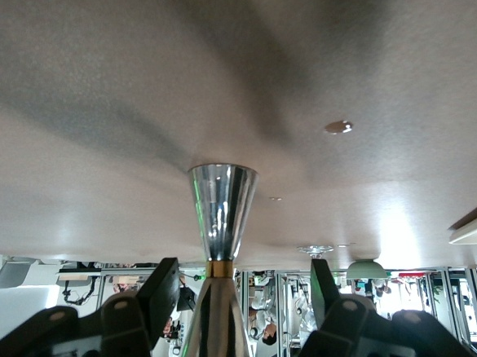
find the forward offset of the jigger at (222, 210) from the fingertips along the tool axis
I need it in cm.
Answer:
roughly 1.0 centimeters
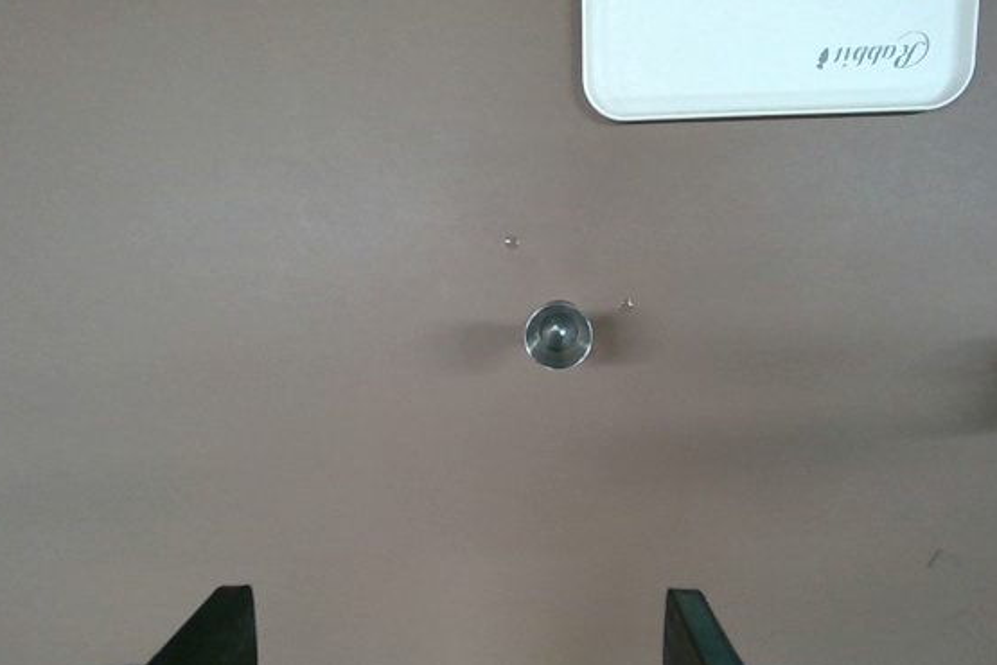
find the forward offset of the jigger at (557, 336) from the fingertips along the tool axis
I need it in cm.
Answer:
roughly 43.6 centimeters
